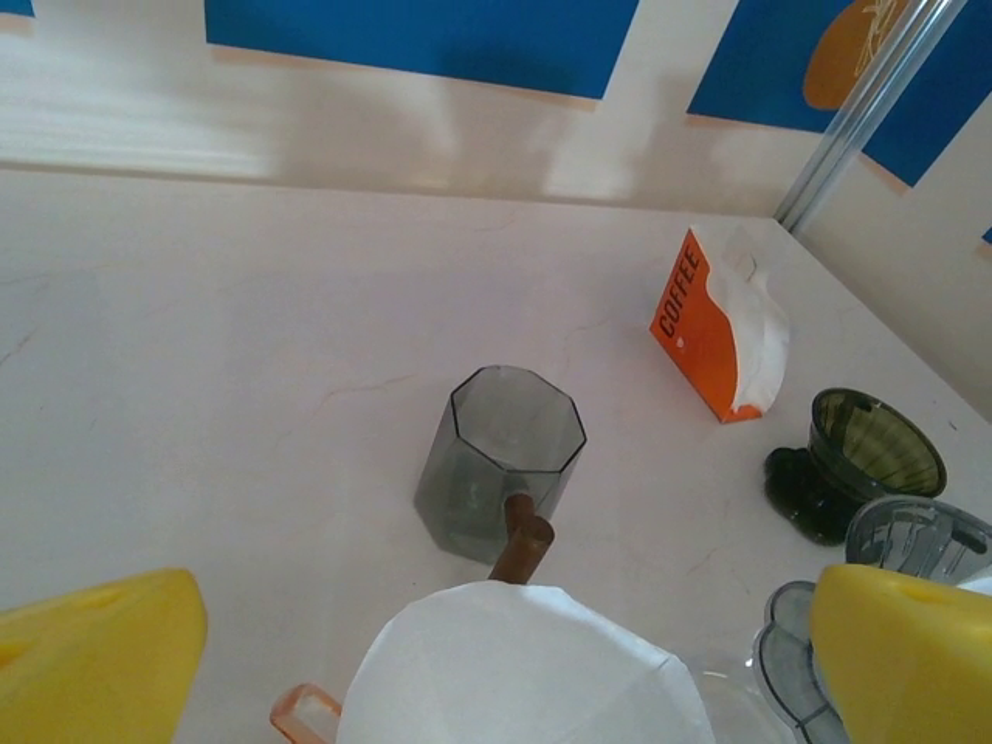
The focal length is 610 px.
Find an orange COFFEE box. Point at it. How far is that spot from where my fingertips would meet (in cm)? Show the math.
Where the fingertips would meet: pixel (506, 598), depth ≈ 9.4 cm
Orange COFFEE box: pixel (690, 318), depth ≈ 55.8 cm
Forward = object depth - fingertip depth = 55.8 - 9.4 = 46.4 cm
Right of the fingertips ≈ 17.6 cm
Down from the fingertips ≈ -8.3 cm
Distance = sqrt(forward^2 + right^2 + down^2) = sqrt(46.4^2 + 17.6^2 + (-8.3)^2) = 50.3 cm
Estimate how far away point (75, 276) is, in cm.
47.3
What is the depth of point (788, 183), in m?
0.908
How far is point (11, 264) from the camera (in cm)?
46.5
